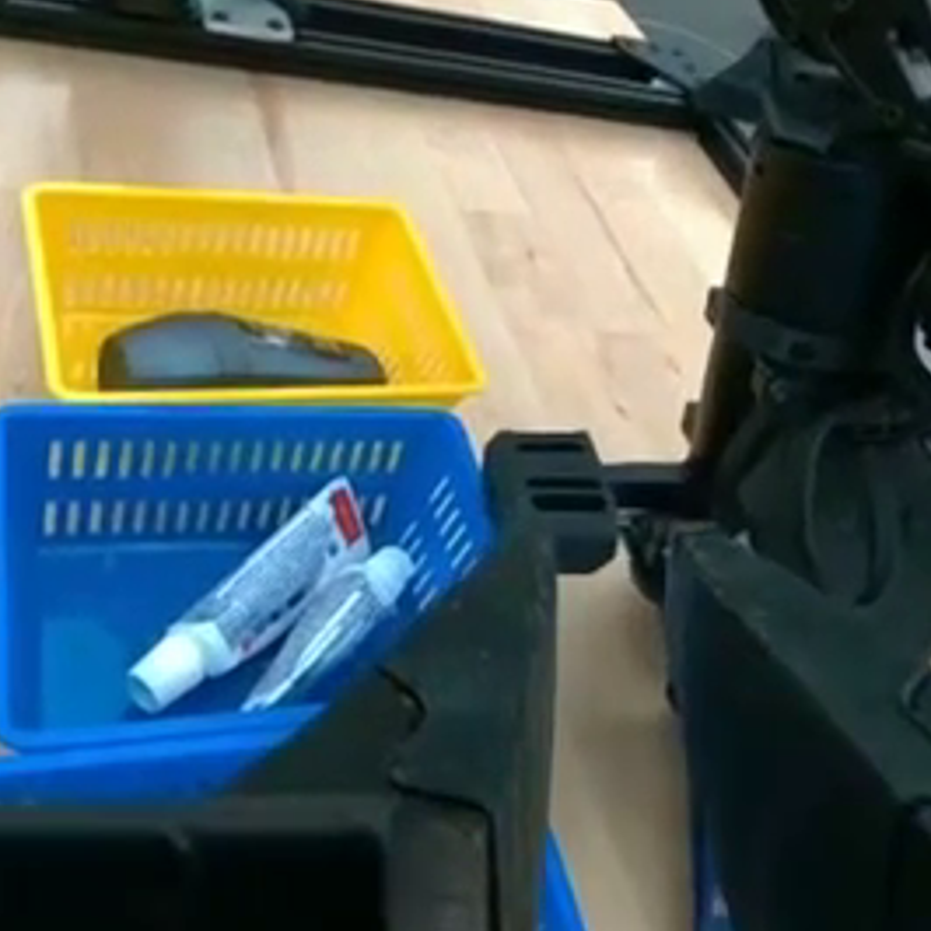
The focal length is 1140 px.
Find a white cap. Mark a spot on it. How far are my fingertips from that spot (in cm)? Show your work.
Where the fingertips would meet: at (604, 569), depth ≈ 10.9 cm
White cap: at (166, 673), depth ≈ 32.9 cm
Ahead = object depth - fingertip depth = 32.9 - 10.9 = 22.0 cm
Right of the fingertips ≈ -10.6 cm
Down from the fingertips ≈ 6.8 cm
Straight-line distance = √(ahead² + right² + down²) = √(22.0² + (-10.6)² + 6.8²) = 25.3 cm
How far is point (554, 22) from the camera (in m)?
0.795
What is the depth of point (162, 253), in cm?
44.8
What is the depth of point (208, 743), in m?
0.281
